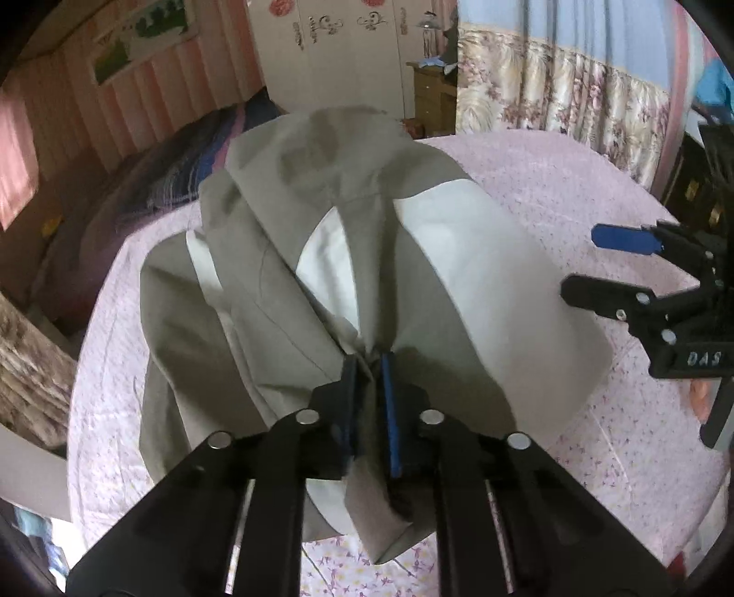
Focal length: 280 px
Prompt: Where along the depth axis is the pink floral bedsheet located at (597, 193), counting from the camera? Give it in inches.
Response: roughly 12.4 inches

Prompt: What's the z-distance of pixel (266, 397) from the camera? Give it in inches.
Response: roughly 5.1 inches

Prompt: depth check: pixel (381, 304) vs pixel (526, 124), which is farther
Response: pixel (526, 124)

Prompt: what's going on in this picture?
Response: a black gripper is over a crumpled olive-grey and white garment on a pink floral cover in a bedroom, with another gripper reaching in from the right.

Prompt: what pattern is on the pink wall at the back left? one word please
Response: striped

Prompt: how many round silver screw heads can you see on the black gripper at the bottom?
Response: four of them

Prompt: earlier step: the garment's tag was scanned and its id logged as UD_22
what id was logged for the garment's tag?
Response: UD_22

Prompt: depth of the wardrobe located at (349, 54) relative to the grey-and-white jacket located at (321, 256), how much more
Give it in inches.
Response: roughly 63.7 inches

